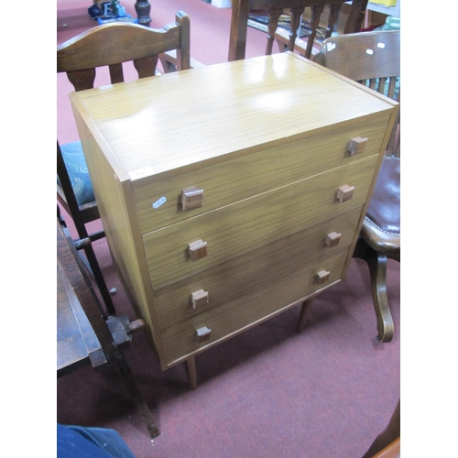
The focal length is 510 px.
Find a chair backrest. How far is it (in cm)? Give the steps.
Position in the image: (114, 57)
Edges: (59, 200), (179, 11)
Span in pixels = √((179 - 59)² + (200 - 11)²) = 224 px
Real span ≈ 59.9 cm
Distance from the camera = focal length · real span / span in pixels = 510 · 59.9 / 224 = 136.4 cm
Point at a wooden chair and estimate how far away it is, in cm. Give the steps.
Position in the image: (385, 199)
Edges: (365, 34), (390, 339)
Span in pixels = √((390 - 365)² + (339 - 34)²) = 306 px
Real span ≈ 96.2 cm
Distance from the camera = focal length · real span / span in pixels = 510 · 96.2 / 306 = 160.3 cm
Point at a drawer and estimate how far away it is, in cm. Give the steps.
Position in the image: (253, 166)
Edges: (137, 212), (383, 131)
Span in pixels = √((383 - 137)² + (212 - 131)²) = 259 px
Real span ≈ 55.5 cm
Distance from the camera = focal length · real span / span in pixels = 510 · 55.5 / 259 = 109.3 cm
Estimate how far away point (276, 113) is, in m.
1.148
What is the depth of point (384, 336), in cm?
172.0
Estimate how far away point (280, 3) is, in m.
1.531
